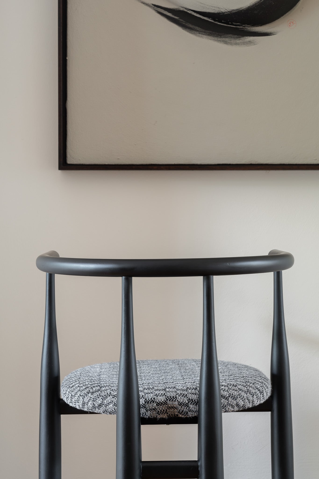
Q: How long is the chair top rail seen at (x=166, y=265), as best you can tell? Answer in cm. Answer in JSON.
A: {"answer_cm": 48.1}
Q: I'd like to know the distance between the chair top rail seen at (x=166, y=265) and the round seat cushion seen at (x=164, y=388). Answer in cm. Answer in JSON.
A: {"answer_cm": 28.4}
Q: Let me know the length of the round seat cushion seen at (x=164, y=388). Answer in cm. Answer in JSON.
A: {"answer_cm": 44.5}
